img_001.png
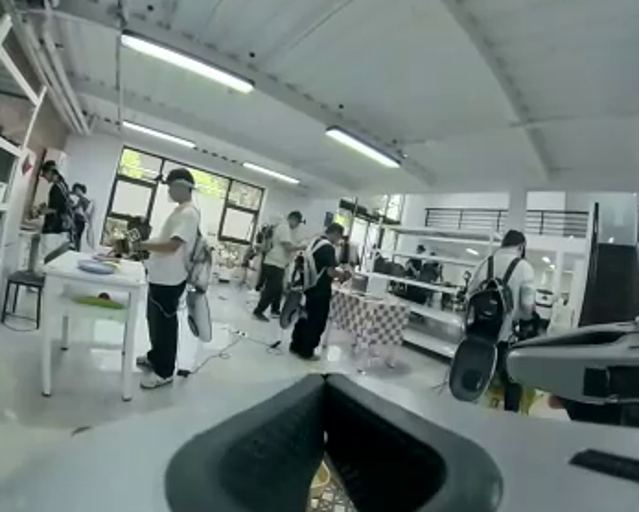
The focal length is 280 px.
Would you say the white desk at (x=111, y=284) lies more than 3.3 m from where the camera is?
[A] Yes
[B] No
B
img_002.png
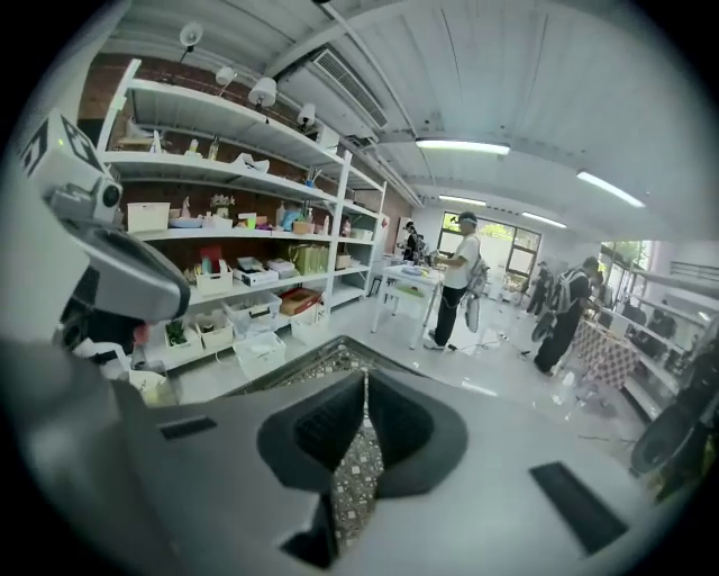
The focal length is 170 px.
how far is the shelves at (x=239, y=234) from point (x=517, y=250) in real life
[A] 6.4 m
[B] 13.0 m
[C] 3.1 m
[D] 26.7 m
A
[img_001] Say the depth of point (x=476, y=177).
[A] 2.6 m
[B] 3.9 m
B
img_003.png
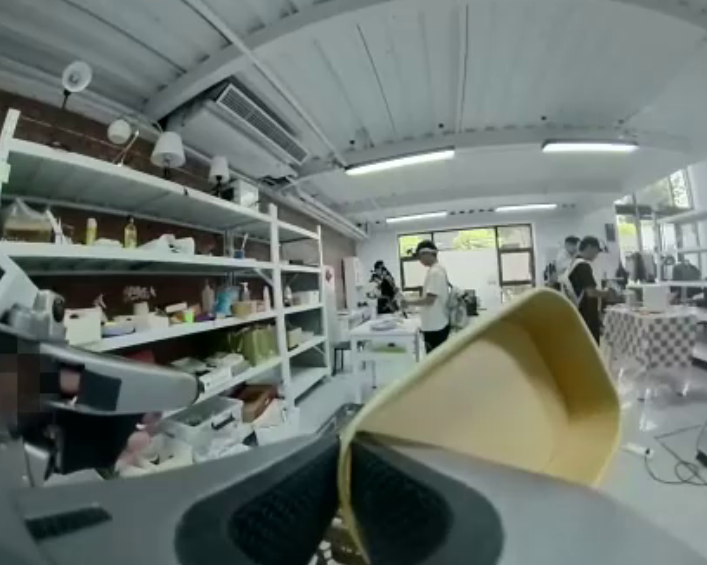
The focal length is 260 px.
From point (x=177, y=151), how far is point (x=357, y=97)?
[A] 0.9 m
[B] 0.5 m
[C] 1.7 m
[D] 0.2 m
C
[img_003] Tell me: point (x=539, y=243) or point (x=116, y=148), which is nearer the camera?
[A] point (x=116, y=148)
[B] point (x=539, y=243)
A
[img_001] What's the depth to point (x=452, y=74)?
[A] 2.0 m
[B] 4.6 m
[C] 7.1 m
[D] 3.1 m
A
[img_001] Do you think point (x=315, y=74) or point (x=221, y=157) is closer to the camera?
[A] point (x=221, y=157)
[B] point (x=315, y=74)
B
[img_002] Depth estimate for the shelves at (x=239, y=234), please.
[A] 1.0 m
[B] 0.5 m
A
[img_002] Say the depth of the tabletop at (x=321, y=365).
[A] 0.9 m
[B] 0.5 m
B
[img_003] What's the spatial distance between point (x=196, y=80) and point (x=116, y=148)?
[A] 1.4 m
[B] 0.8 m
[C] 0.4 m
B
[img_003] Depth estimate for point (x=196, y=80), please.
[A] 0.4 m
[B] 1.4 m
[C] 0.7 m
B
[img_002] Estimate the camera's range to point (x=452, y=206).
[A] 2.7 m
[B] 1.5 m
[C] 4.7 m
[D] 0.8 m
C
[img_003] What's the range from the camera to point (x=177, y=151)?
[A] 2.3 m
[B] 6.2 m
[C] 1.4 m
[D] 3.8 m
C
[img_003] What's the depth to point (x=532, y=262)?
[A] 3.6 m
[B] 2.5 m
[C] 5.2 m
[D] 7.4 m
C
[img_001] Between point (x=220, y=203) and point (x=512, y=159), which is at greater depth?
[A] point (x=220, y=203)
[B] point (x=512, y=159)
A
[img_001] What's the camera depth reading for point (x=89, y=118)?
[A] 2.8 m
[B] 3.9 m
B
